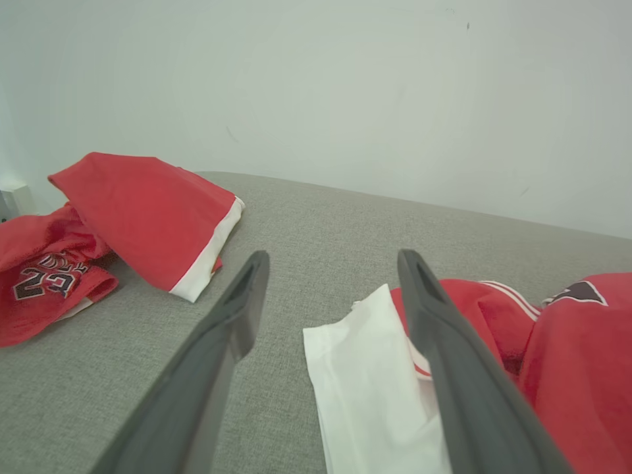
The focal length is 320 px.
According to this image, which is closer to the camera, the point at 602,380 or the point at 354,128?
the point at 602,380

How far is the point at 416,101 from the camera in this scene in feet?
1.88

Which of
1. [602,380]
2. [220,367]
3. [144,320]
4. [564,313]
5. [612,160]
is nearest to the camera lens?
[220,367]

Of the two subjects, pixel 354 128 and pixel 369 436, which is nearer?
pixel 369 436

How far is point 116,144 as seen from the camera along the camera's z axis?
0.73 m

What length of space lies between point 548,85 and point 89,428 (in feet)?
2.36

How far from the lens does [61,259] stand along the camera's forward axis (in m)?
0.25

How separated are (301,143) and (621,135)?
57.4cm

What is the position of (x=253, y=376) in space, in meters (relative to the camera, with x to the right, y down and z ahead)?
(-0.042, 0.093, 0.210)

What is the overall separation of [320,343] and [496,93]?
0.55 metres

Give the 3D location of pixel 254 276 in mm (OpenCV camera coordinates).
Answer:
(-18, 12, 97)

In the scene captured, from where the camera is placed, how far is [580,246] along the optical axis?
1.264 ft

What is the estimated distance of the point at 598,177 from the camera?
21.97 inches

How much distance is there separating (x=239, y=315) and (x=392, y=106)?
1.919ft

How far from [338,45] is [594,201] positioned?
55.9 centimetres

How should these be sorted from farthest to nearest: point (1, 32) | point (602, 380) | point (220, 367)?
point (1, 32) > point (602, 380) > point (220, 367)

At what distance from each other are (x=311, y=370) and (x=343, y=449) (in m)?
0.05

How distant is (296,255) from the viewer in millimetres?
319

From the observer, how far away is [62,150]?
2.496ft

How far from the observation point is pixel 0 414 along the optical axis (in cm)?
18.3

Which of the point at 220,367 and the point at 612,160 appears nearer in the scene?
the point at 220,367

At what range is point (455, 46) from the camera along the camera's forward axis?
523 mm

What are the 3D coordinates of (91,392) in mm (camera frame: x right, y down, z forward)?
(-141, 98, 197)
